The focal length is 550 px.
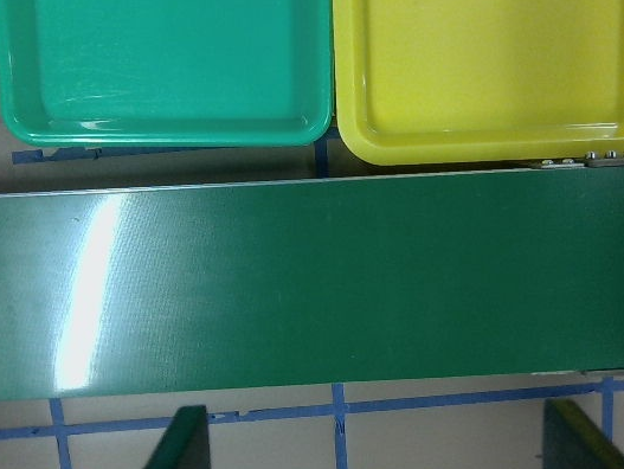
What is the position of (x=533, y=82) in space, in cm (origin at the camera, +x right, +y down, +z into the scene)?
(17.7, -12.2, 43.1)

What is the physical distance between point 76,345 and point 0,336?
5.5 cm

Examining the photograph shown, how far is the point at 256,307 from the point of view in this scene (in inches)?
15.73

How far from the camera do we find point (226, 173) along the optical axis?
0.451 meters

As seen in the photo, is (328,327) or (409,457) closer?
(328,327)

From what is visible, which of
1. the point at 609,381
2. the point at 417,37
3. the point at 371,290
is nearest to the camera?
the point at 371,290

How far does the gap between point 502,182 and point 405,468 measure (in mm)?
276

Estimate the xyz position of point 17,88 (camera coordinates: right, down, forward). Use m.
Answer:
(-0.224, -0.111, 0.423)

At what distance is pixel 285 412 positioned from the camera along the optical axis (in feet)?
1.597

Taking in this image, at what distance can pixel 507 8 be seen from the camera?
421 mm

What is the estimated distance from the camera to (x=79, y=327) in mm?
405

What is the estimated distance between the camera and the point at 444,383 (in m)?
0.480

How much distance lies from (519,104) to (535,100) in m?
0.014

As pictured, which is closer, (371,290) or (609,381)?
(371,290)

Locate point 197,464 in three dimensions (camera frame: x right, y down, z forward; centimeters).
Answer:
(-2.8, 5.6, 13.7)

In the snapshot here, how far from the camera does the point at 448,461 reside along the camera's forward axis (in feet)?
1.620

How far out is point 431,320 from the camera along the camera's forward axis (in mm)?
398

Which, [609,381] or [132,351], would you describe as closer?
[132,351]

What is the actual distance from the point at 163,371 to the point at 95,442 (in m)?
0.146

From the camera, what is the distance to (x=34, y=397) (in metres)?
0.416

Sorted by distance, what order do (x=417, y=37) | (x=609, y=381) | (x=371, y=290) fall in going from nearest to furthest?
1. (x=371, y=290)
2. (x=417, y=37)
3. (x=609, y=381)

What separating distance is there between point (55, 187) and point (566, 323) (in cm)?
41.2

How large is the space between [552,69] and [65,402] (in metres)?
0.495
